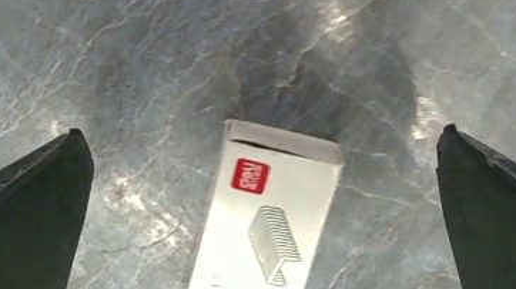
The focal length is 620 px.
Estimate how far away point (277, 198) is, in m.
0.155
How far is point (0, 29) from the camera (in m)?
0.156
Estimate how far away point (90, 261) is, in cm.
17.5
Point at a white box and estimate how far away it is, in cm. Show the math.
Location: (278, 172)
Edge pixels: (206, 222), (315, 247)
Apparent span = √((315 − 206)² + (247 − 222)²) = 112 px
True span ≈ 2.9 cm
Distance from the camera = focal length × true span ÷ apparent span = 620 × 2.9 ÷ 112 = 16.1 cm
